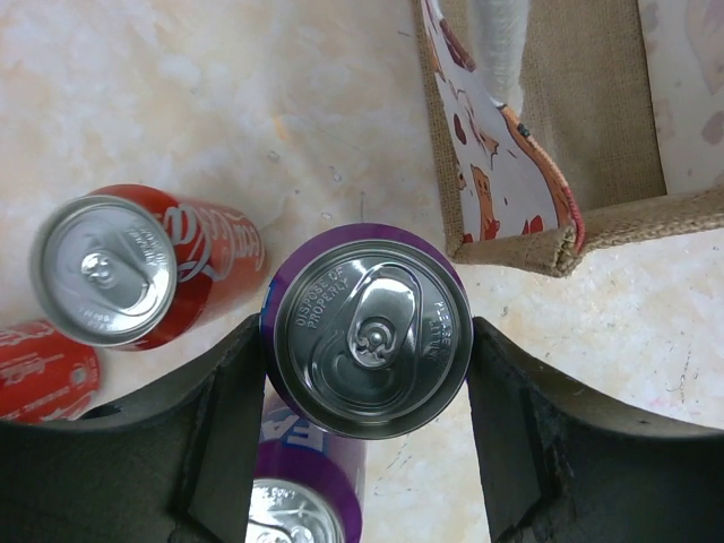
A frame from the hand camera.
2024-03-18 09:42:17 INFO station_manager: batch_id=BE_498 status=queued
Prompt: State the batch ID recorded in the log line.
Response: BE_498

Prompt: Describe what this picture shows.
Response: A gripper with dark fingers holds a purple can seen from above, with two red cans, another purple can and a fabric-covered box or bin on a pale marbled surface around it.

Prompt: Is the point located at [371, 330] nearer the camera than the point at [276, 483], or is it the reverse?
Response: point located at [371, 330]

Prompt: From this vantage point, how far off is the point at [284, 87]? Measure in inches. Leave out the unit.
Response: 10

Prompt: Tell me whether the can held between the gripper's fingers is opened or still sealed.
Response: Still sealed

